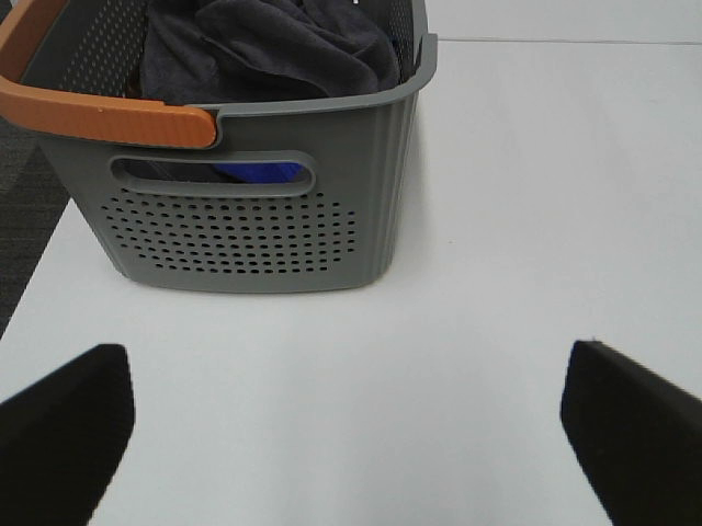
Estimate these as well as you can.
Could you check if the point at 252,162 is closer to the camera than 17 centimeters? (yes/no) no
Could you check if the orange handle @ 100,115 is closer to the camera than 20 centimeters? (yes/no) no
Could you check if the dark charcoal towel @ 269,49 is closer to the camera than 110 centimeters? (yes/no) yes
Could you check if the point at 518,79 is closer to the camera than 40 centimeters? (yes/no) no
Could you check if the grey perforated basket @ 253,225 is closer to the camera than 60 centimeters? (yes/no) yes
Could you check if the point at 425,224 is closer to the camera than 30 centimeters? (yes/no) no
